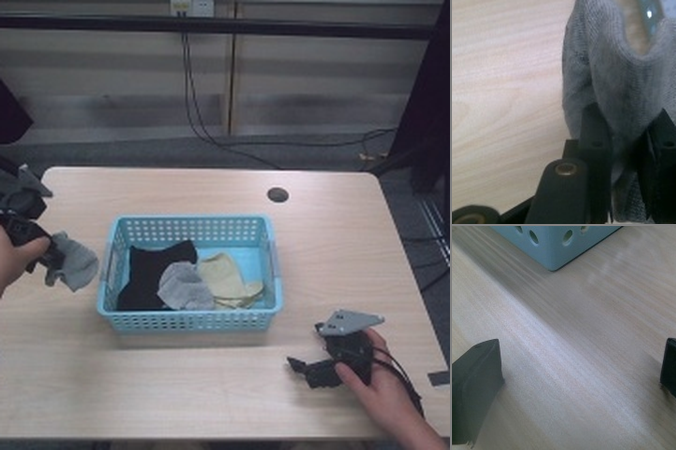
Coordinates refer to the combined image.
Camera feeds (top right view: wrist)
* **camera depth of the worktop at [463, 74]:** 234 millimeters
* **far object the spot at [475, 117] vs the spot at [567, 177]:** The spot at [475, 117]
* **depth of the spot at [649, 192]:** 81 millimeters
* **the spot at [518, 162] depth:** 240 millimeters
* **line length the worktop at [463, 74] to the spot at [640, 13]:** 156 millimeters
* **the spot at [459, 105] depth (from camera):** 236 millimeters
